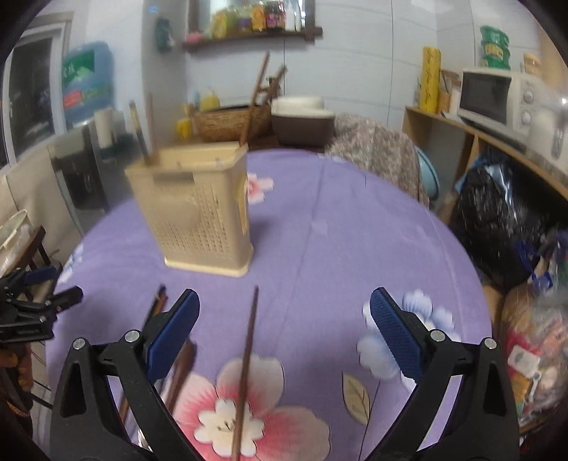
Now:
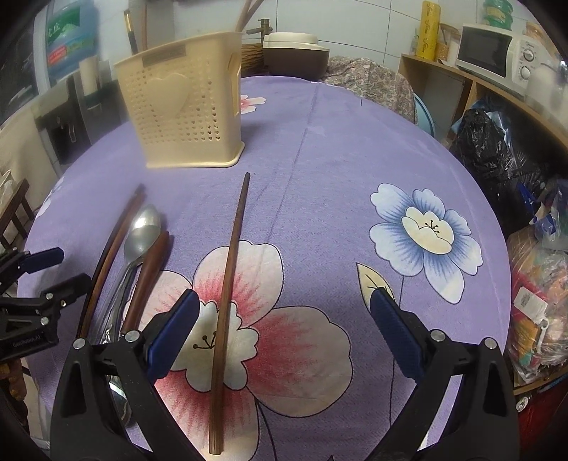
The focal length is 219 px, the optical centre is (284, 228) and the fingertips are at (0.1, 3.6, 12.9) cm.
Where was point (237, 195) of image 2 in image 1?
[247, 310]
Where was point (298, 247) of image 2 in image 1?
[297, 360]
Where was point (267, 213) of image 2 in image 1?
[272, 329]
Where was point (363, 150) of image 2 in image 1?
[361, 251]
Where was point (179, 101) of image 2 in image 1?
[190, 220]
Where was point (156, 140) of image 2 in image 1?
[172, 243]
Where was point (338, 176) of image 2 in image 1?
[336, 285]
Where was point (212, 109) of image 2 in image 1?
[221, 224]
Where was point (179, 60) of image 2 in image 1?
[187, 184]
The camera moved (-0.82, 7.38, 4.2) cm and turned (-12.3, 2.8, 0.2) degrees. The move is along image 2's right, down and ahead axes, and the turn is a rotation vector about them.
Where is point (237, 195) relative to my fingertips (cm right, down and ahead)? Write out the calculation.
Same point in image 1: (247, 310)
Lens distortion: too large to triangulate
Estimated depth: about 21.0 cm
Right of the camera: about -4.7 cm
Down from the camera: about -3.3 cm
Offset = (right, down, depth) - fingertips = (-4.7, -3.3, 21.0) - (0.1, 3.6, 12.9) = (-4.8, -6.9, 8.1) cm
Would the fingertips close on that exact spot? no
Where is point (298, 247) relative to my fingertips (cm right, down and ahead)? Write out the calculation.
Same point in image 1: (297, 360)
Lens distortion: too large to triangulate
Estimated depth: about 17.1 cm
Right of the camera = (x - centre x) * depth / focal length = (298 - 284) * 17.1 / 219 = 1.1 cm
Down from the camera = (y - centre y) * depth / focal length = (247 - 228) * 17.1 / 219 = 1.5 cm
Offset = (right, down, depth) - fingertips = (1.1, 1.5, 17.1) - (0.1, 3.6, 12.9) = (1.0, -2.1, 4.2) cm
Would the fingertips close on that exact spot? no
